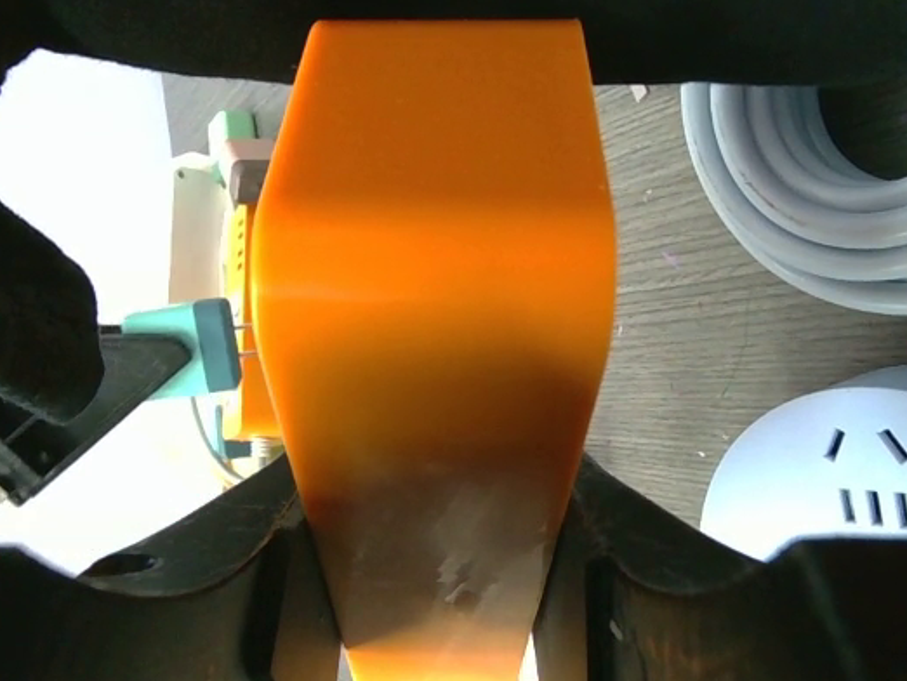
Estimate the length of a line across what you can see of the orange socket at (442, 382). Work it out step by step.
True size: about 3.3 cm
Endpoints: (266, 382), (600, 382)
Apparent size = 600 - 266 = 334 px
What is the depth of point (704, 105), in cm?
17.6
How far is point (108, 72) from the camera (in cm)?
84.1
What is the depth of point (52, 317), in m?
0.12
